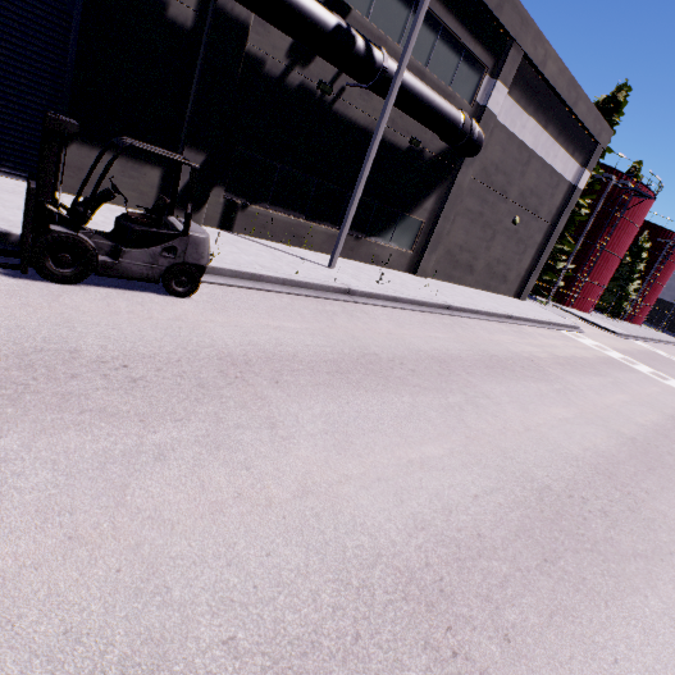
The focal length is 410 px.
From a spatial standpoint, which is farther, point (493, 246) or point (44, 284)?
point (493, 246)

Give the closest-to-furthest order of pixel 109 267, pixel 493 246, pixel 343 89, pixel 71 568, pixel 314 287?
pixel 71 568, pixel 109 267, pixel 314 287, pixel 343 89, pixel 493 246

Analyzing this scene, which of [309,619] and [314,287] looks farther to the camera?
[314,287]

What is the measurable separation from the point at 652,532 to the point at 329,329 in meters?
6.10

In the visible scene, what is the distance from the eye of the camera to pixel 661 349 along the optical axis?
112 ft

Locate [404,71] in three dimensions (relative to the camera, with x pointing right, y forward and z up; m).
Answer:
(1.89, 11.28, 7.47)

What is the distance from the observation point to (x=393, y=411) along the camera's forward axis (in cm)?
610

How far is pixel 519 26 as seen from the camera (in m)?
15.2

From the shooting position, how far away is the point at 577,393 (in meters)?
10.7

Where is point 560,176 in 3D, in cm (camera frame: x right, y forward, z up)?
(1267, 2243, 915)

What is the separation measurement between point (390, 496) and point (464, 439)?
2.19 m

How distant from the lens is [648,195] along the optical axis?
107 feet

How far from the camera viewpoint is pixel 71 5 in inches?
346

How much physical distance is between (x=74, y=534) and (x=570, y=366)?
14.5 m

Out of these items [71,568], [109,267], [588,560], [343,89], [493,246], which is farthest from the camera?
[493,246]

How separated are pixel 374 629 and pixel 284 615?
0.65 m

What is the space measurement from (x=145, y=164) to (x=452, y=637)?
38.4 ft

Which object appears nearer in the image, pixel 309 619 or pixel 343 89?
pixel 309 619

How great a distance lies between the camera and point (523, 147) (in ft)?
63.4

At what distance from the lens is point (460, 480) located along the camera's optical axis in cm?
500

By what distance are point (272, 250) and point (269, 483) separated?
9662mm

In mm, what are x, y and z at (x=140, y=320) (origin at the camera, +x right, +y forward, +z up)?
(-2799, 6012, 241)

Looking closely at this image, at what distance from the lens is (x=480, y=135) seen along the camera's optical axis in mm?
15248
